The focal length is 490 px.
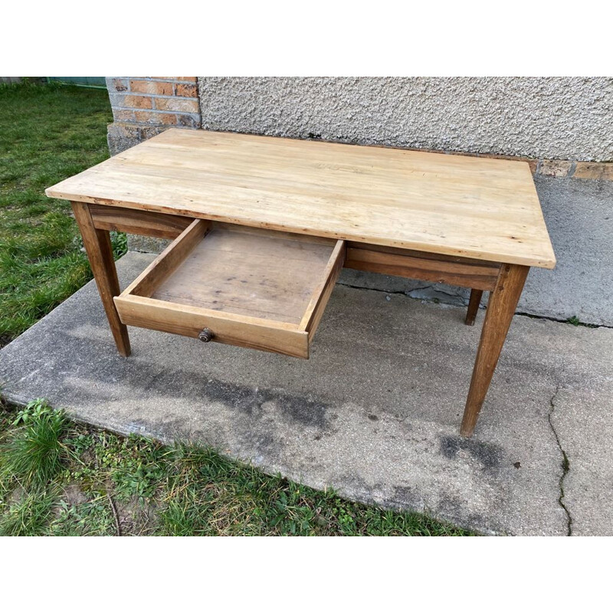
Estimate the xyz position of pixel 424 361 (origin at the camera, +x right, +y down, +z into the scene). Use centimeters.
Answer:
(53, 25, 221)

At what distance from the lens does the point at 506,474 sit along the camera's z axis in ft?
5.63

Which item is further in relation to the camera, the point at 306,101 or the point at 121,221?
the point at 306,101

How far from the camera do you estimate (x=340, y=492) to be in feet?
5.40

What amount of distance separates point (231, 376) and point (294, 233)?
0.74 metres

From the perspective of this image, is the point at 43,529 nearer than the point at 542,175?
Yes

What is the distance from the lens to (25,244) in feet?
10.0

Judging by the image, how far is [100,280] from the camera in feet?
6.57

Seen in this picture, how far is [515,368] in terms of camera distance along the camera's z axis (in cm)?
219

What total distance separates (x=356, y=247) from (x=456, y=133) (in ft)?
3.39

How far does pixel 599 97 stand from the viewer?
2023mm

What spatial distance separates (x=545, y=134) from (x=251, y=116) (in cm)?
137

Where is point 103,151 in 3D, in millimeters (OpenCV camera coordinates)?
(-1875, -1430, 4535)

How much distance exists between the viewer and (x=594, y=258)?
236 centimetres

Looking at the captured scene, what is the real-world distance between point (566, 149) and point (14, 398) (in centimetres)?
254

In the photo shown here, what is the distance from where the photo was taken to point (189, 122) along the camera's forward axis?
8.37ft

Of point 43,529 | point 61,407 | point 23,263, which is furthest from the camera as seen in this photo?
point 23,263

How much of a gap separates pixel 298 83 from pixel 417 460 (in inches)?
69.1

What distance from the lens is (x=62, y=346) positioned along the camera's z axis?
2.22m

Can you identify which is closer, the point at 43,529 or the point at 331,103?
the point at 43,529

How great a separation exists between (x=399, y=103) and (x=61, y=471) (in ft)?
6.74

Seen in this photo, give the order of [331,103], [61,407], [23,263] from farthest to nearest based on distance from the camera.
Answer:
1. [23,263]
2. [331,103]
3. [61,407]

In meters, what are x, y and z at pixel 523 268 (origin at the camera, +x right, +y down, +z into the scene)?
(0.64, -0.11, 1.44)
